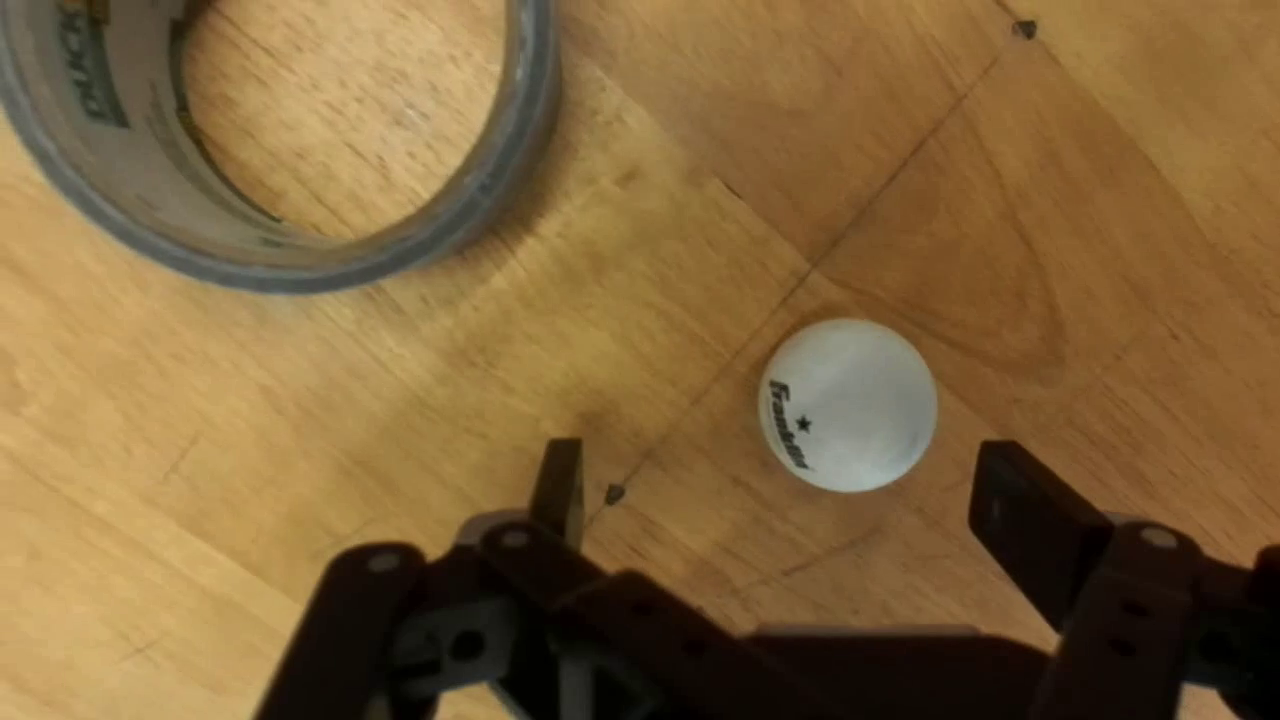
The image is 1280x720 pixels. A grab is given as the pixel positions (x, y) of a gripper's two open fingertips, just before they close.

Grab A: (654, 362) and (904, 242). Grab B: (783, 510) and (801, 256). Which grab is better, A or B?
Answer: B

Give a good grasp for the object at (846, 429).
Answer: [[750, 484], [903, 287]]

